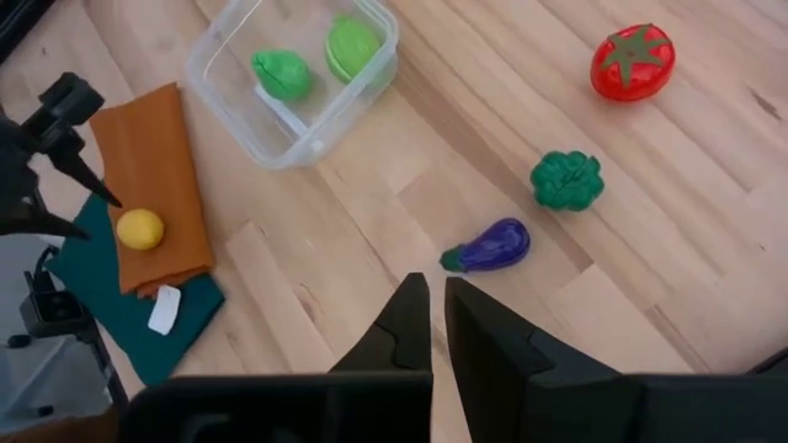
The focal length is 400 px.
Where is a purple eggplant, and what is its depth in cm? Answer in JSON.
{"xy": [496, 250], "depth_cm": 31.2}
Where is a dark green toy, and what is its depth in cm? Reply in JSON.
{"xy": [568, 182], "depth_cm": 27.9}
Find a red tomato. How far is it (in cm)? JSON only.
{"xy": [633, 63], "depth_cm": 28.3}
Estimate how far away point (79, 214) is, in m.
0.48
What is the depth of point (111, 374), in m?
0.45
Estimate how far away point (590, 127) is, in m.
0.33
